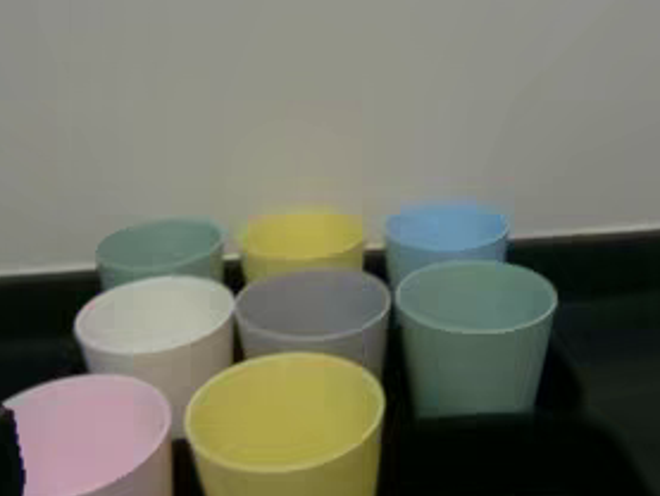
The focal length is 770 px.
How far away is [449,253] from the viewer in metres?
0.425

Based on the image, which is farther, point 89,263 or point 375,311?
point 89,263

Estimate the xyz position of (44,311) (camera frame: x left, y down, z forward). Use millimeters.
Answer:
(189, 42, 517)

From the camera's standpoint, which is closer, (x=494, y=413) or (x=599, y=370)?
(x=494, y=413)

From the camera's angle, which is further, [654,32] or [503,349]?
[654,32]

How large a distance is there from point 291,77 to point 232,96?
0.039 metres

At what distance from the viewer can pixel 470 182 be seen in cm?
51.2

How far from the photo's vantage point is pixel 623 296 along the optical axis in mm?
536

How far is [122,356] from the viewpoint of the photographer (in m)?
0.342

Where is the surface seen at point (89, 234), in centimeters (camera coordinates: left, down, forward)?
(15.8, -0.9, 51.1)

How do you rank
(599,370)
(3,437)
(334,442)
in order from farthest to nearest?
(599,370)
(334,442)
(3,437)

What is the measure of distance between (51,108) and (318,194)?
0.175m

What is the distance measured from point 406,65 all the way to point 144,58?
162 millimetres

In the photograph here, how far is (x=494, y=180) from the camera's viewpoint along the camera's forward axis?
0.513m

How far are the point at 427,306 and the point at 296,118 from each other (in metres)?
0.163

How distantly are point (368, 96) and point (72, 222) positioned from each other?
209 mm

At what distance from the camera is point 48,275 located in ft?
1.689

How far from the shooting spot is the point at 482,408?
0.363 meters

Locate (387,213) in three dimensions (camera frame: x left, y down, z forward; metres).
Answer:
(-0.039, -0.023, 0.516)

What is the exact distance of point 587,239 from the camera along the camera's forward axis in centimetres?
52.4

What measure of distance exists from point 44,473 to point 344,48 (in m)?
0.296

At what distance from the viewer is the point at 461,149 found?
504 mm

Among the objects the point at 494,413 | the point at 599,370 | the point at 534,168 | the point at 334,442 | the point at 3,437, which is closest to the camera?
the point at 3,437
